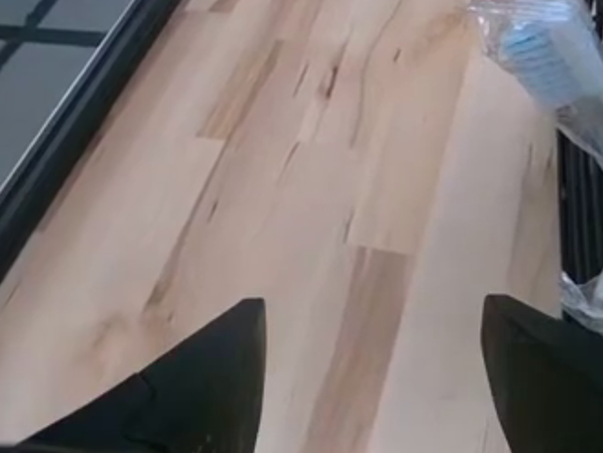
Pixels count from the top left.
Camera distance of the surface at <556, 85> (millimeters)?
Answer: That's 127 millimeters.
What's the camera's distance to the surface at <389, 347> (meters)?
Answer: Maybe 0.274 meters.
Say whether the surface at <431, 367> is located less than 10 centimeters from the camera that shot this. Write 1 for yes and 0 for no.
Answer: 0
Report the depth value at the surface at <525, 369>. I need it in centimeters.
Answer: The depth is 8.7 centimeters.
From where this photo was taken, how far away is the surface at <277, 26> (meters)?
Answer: The surface at <277, 26> sits about 0.417 meters away.
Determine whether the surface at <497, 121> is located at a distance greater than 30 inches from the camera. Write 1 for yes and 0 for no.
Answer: 0
